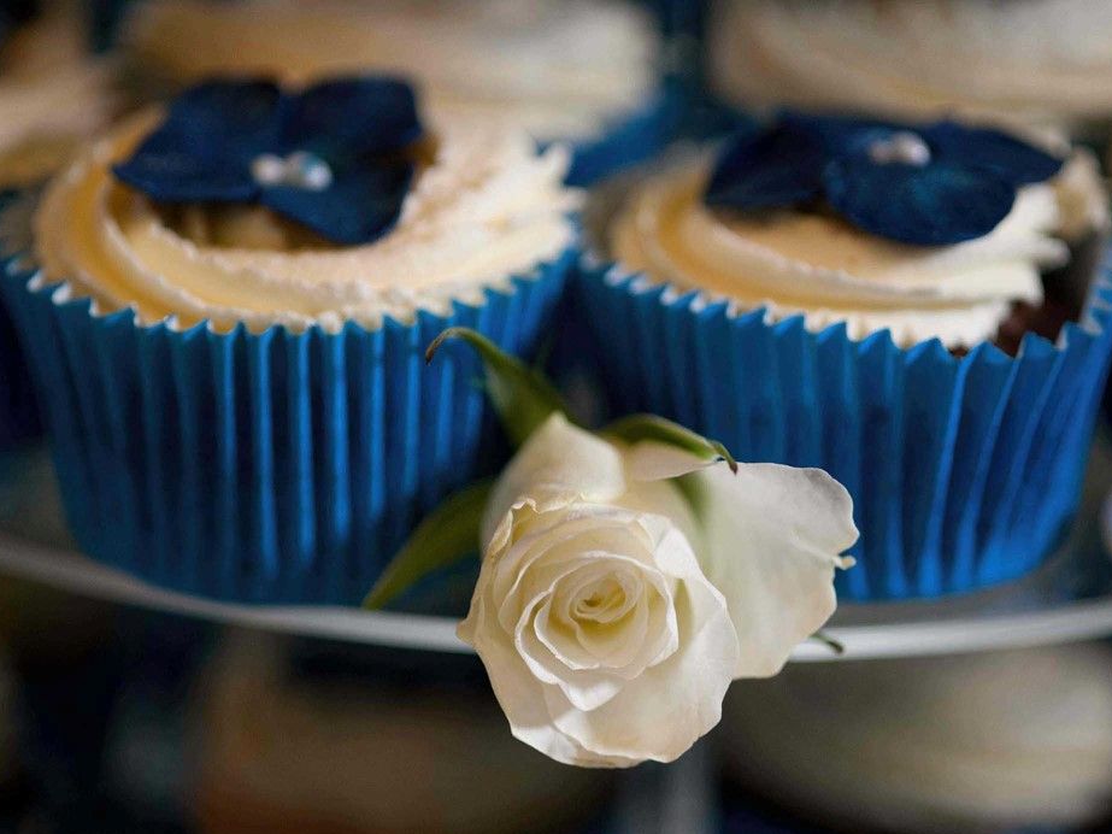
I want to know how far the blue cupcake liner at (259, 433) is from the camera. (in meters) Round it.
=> 0.26 m
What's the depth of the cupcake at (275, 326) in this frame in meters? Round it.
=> 0.25 m
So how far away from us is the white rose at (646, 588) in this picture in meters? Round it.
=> 0.22 m
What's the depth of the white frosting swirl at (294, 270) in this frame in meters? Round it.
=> 0.25 m
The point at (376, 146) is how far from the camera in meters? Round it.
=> 0.27 m
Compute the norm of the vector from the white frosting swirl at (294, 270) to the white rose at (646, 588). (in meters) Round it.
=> 0.06 m
